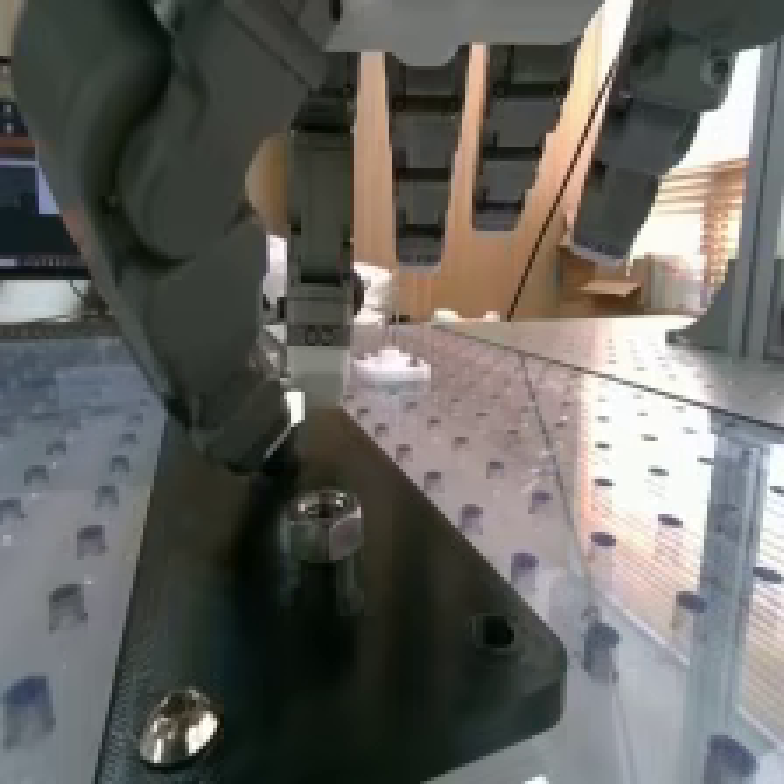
the larger nut width, estimated	1.3cm
lens-to-larger nut distance	8.0cm
